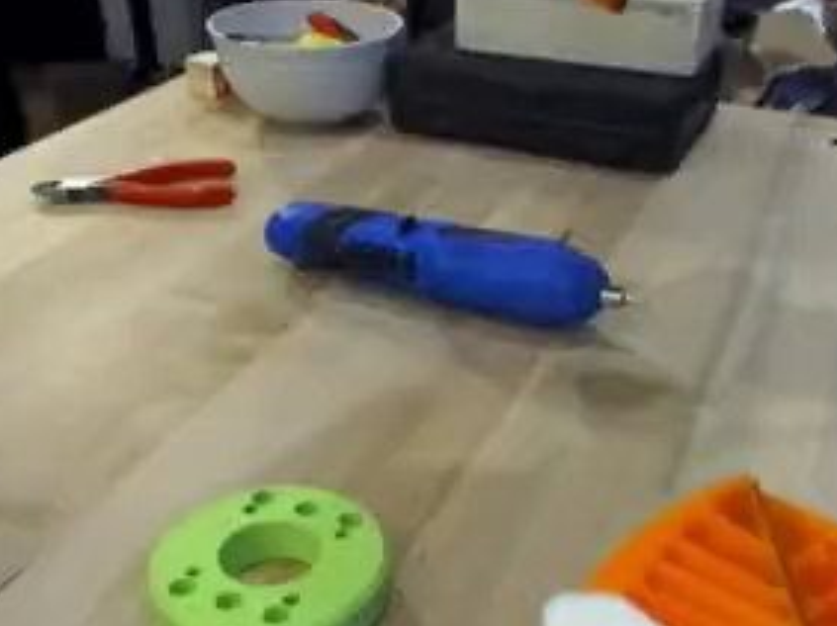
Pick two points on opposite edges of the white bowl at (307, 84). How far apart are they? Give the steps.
True span ≈ 12.1 cm
Opposite edges: (221, 60), (384, 60)
Span in the image = 384 − 221 = 163 px
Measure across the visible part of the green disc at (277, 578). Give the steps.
True span ≈ 8.5 cm
Opposite edges: (149, 578), (387, 578)
Span in the image = 387 − 149 = 238 px
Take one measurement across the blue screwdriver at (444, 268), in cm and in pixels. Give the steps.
True span ≈ 4.0 cm
Opposite edges: (439, 301), (451, 228)
Span in the image = √((451 − 439)² + (301 − 228)²) = 74 px
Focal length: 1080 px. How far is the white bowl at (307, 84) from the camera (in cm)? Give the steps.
Distance = focal length × true span / span in the image = 1080 × 12.1 / 163 = 80.2 cm
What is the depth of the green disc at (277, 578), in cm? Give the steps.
Distance = focal length × true span / span in the image = 1080 × 8.5 / 238 = 38.6 cm
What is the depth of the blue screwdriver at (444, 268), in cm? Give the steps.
Distance = focal length × true span / span in the image = 1080 × 4.0 / 74 = 58.4 cm
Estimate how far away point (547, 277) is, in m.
0.56
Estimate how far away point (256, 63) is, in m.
0.80
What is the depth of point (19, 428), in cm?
50.1
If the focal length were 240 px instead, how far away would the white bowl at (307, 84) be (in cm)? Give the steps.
Distance = focal length × true span / span in the image = 240 × 12.1 / 163 = 17.8 cm
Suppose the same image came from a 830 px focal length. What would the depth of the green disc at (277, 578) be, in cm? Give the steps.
Distance = focal length × true span / span in the image = 830 × 8.5 / 238 = 29.6 cm
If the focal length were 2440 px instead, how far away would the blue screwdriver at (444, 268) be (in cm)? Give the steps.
Distance = focal length × true span / span in the image = 2440 × 4.0 / 74 = 131.9 cm
